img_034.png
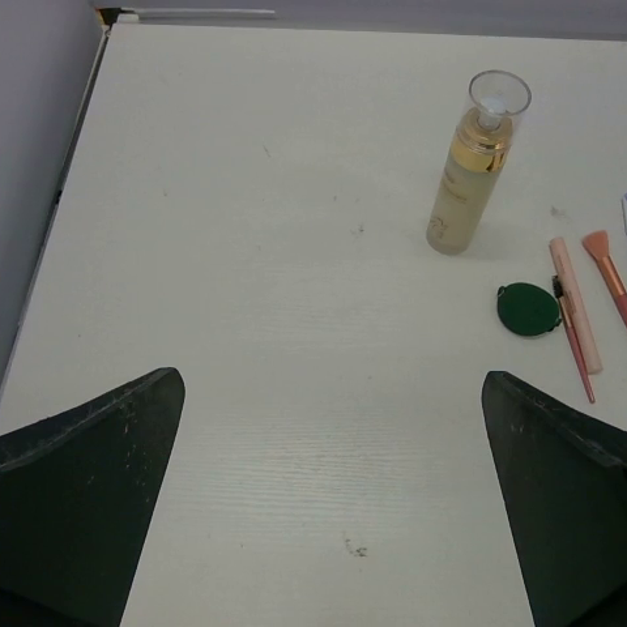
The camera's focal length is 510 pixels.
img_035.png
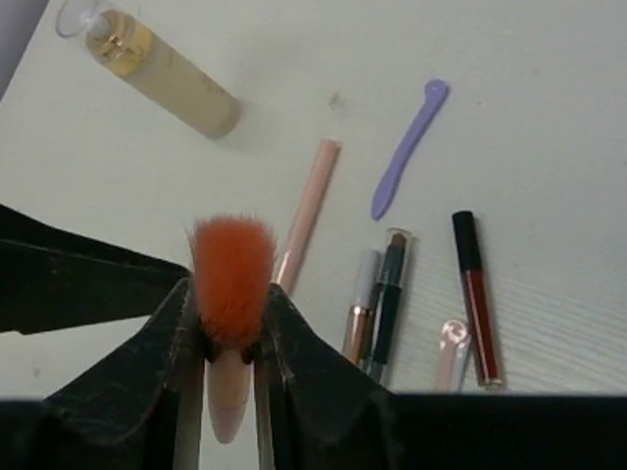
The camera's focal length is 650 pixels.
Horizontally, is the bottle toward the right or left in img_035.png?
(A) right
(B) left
(B) left
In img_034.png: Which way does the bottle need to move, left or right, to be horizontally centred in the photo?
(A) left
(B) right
(A) left
